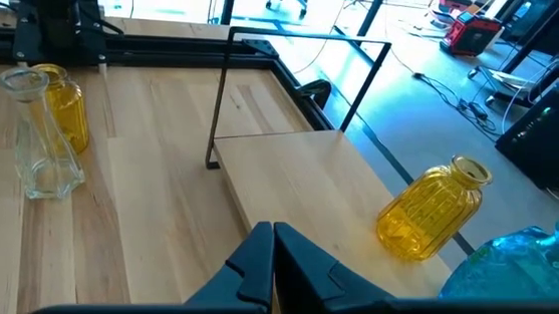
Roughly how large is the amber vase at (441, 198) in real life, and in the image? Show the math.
Real size ≈ 11.7 cm
Edge pixels: (390, 250), (478, 162)
Size in the image = sqrt((478 - 390)^2 + (250 - 162)^2) = 124 px
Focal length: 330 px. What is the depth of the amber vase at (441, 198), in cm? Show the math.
Depth = focal length * real size / size in the image = 330 * 11.7 / 124 = 31.1 cm
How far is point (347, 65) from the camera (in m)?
2.808
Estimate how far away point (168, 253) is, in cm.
33.3
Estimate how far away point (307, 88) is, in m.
0.569
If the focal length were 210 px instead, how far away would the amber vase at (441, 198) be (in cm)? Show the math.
Depth = focal length * real size / size in the image = 210 * 11.7 / 124 = 19.8 cm
